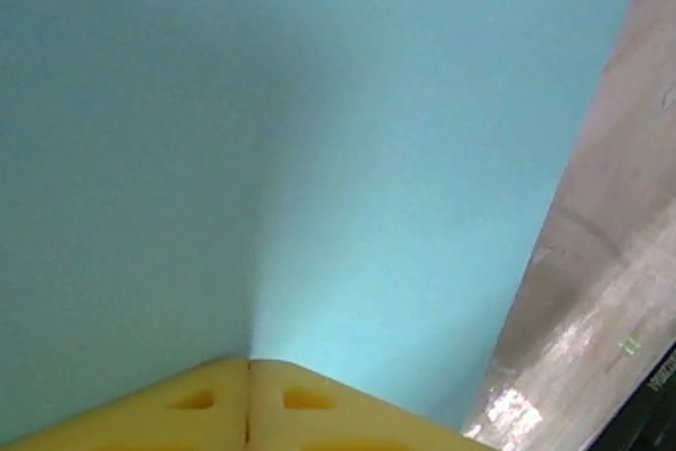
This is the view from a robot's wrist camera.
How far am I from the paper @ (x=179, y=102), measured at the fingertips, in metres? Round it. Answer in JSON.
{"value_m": 0.05}
